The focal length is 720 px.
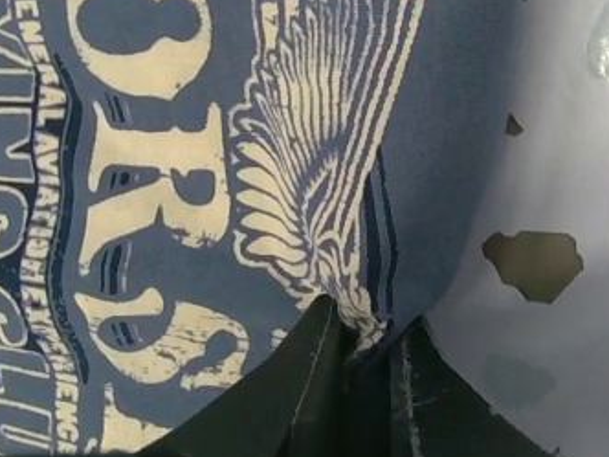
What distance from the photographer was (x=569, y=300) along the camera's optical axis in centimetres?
13.7

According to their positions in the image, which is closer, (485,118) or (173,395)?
(485,118)

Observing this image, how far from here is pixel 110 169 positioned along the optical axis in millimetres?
174

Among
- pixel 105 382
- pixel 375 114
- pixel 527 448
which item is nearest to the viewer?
pixel 527 448

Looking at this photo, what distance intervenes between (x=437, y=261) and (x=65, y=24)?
10.2cm

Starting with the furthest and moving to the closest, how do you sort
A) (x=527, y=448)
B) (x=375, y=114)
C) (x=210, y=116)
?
(x=210, y=116)
(x=375, y=114)
(x=527, y=448)

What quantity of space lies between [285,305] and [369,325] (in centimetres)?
3.2

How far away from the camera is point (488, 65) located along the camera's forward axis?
0.420 feet

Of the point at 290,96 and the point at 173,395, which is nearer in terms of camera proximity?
the point at 290,96

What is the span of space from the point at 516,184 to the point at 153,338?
92 mm

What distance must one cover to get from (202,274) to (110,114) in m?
0.043

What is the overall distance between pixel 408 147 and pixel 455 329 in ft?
0.149

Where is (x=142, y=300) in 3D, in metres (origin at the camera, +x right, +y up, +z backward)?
(-0.037, -0.017, -0.175)

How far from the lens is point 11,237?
19.2cm

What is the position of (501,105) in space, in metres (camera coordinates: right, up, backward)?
(0.038, 0.024, -0.135)

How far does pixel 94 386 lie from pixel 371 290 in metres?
0.092

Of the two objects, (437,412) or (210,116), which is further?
(210,116)

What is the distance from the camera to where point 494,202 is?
14.3 centimetres

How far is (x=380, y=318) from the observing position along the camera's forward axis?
12.9cm

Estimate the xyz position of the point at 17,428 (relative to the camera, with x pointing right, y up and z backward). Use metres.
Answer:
(-0.076, -0.053, -0.207)

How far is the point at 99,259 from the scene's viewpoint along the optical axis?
179mm

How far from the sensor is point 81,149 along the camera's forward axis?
0.177 m

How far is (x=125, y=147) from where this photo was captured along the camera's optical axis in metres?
0.171
